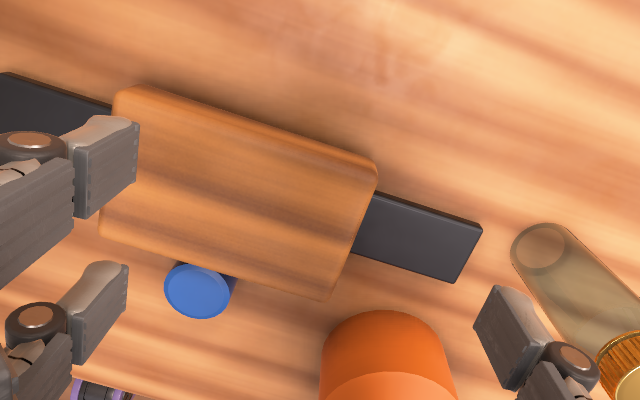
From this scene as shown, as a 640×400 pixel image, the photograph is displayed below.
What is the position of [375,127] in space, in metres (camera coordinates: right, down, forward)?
(0.037, -0.048, 0.284)

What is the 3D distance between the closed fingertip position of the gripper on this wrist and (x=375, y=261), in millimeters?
180

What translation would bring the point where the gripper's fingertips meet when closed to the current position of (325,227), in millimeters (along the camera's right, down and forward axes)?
(6, -7, 110)

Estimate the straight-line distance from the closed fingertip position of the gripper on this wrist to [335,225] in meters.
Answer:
0.110

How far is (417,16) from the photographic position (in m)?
0.256

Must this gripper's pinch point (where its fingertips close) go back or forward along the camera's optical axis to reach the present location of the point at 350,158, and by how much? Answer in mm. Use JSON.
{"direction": "forward", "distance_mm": 107}

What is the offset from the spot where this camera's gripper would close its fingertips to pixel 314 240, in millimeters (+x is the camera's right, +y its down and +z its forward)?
(-1, 2, 114)

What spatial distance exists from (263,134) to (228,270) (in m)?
0.094

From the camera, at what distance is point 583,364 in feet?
0.396

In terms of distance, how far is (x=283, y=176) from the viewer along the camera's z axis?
0.250 meters

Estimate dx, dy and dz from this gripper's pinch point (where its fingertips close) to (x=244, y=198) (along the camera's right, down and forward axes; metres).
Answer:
(-0.043, -0.024, 0.105)

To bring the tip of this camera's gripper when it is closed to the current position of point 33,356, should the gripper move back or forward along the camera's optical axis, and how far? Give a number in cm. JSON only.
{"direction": "back", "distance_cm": 4.1}

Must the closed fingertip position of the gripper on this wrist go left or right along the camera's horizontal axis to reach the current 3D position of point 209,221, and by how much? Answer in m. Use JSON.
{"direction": "left", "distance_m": 0.066}

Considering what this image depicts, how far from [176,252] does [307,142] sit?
111mm

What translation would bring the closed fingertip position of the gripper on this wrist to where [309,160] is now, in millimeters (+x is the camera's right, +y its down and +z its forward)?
(-4, -46, 93)

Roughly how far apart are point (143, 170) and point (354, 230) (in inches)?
5.19

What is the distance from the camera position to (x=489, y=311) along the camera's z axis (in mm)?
150

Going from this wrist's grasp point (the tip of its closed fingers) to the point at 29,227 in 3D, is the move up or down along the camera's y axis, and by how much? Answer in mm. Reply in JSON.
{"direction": "up", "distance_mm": 18}

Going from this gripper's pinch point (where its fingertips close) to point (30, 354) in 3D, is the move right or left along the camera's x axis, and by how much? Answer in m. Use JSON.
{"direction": "left", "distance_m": 0.074}

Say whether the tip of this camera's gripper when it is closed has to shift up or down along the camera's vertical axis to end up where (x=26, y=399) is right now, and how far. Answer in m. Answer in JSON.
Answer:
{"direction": "down", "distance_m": 0.025}
